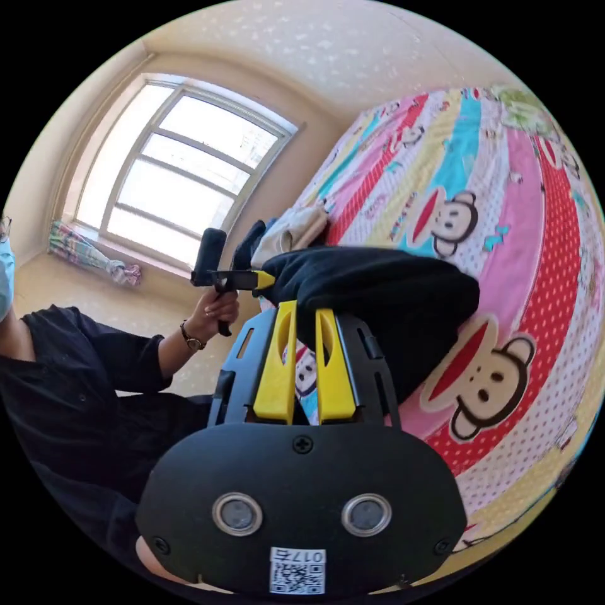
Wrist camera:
1. From where the camera sits, does the spot at (433, 385) lie nearer than the spot at (191, 186)? Write 1 for yes and 0 for no.
1
